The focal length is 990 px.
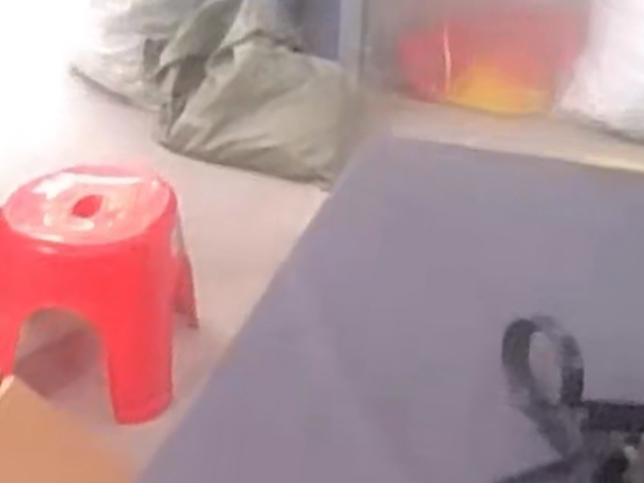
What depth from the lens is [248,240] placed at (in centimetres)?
172.1

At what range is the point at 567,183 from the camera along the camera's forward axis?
0.944m

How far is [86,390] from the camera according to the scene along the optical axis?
1491 mm

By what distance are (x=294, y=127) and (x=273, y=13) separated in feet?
1.087

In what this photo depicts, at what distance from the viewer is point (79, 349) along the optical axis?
1.543m

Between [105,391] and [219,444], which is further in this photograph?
[105,391]

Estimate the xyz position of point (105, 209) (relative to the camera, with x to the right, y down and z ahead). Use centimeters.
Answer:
(-30.2, -4.5, 137.6)

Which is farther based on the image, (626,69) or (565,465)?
(626,69)

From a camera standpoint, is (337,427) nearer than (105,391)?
Yes

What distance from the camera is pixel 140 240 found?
4.574 ft

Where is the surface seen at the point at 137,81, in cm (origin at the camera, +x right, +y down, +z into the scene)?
(-42.1, -36.5, 224.4)

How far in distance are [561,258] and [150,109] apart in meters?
1.466

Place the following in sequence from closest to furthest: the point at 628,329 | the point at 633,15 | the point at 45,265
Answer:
1. the point at 628,329
2. the point at 45,265
3. the point at 633,15

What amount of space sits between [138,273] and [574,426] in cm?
86.6

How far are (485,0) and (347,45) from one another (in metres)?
0.444

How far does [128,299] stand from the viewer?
139.8 cm

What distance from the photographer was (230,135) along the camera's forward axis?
2128 millimetres

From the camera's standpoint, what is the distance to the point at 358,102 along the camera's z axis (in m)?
2.322

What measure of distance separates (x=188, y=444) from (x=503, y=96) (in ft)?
6.718

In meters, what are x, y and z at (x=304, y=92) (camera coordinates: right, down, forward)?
(-0.037, -0.314, 2.099)

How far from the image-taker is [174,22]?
2237 millimetres

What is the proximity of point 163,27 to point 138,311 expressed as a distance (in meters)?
1.029

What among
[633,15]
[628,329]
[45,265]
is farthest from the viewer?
[633,15]
